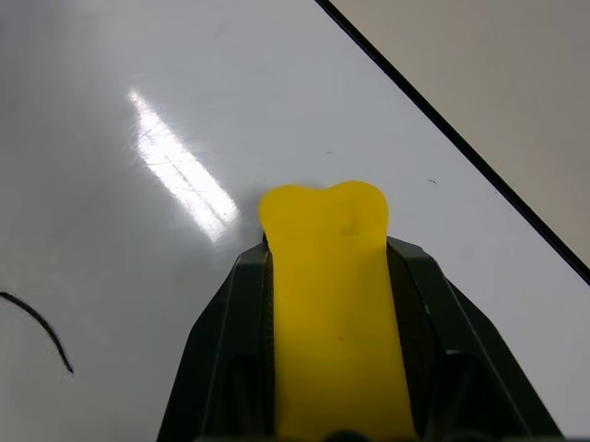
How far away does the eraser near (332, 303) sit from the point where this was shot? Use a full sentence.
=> The distance between the lens and the eraser near (332, 303) is 82 millimeters.
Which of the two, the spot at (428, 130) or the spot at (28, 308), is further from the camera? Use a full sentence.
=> Measured from the camera, the farther of the spot at (428, 130) and the spot at (28, 308) is the spot at (428, 130).
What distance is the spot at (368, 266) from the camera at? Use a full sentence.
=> The spot at (368, 266) sits 86 millimeters from the camera.
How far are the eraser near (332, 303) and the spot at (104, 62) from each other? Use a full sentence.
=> The distance from the eraser near (332, 303) to the spot at (104, 62) is 106 millimeters.
